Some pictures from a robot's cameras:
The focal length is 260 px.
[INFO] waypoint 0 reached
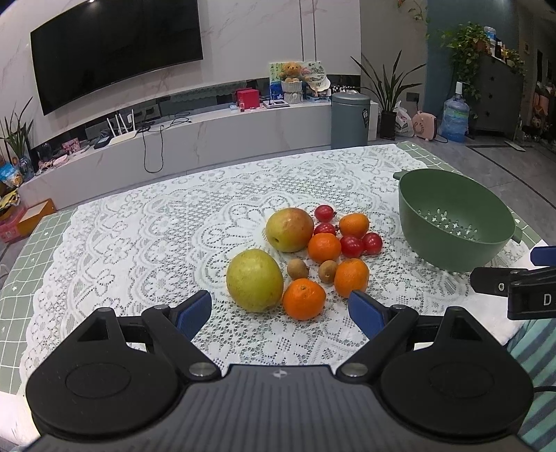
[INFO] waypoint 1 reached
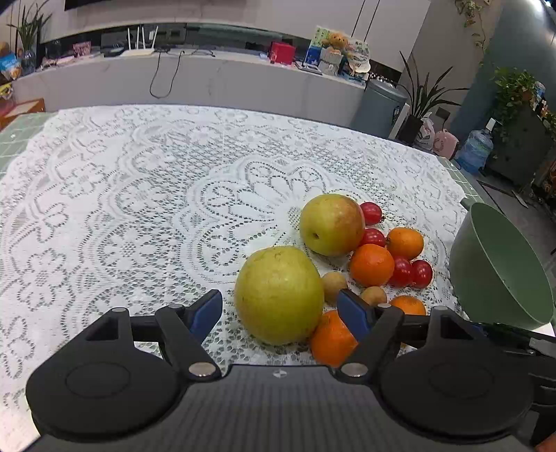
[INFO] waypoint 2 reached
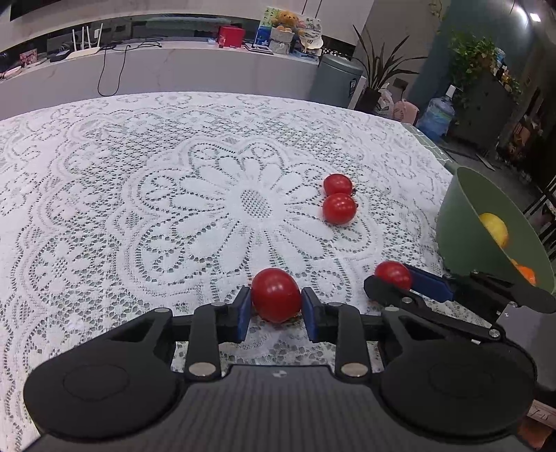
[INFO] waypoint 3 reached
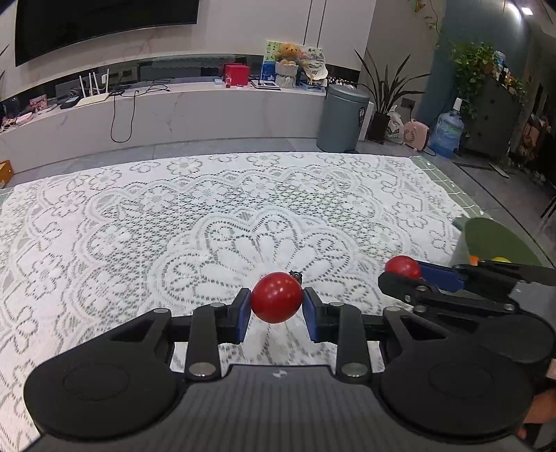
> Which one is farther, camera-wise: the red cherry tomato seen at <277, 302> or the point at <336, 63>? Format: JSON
{"estimate": "point at <336, 63>"}
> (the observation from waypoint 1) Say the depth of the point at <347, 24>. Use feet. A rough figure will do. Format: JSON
{"estimate_ft": 4}
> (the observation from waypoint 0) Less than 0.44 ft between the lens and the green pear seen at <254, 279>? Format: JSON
{"estimate": false}
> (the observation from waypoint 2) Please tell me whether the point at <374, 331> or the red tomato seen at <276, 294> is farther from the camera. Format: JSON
{"estimate": "red tomato seen at <276, 294>"}
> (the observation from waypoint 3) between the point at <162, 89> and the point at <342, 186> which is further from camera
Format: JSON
{"estimate": "point at <162, 89>"}
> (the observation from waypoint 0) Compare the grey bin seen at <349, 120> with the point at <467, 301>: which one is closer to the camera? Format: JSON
{"estimate": "point at <467, 301>"}
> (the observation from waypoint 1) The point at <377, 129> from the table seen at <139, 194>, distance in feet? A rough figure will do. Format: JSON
{"estimate_ft": 5}
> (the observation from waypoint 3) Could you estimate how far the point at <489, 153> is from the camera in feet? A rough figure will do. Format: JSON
{"estimate_ft": 7}
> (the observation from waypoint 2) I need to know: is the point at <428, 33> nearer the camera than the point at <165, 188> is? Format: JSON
{"estimate": false}
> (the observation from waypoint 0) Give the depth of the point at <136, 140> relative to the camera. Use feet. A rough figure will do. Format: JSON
{"estimate_ft": 4}
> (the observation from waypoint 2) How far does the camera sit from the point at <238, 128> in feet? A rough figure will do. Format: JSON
{"estimate_ft": 1}
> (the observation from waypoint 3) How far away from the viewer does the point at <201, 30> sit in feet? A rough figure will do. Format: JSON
{"estimate_ft": 4}
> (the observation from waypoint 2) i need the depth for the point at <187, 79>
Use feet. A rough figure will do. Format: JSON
{"estimate_ft": 4}
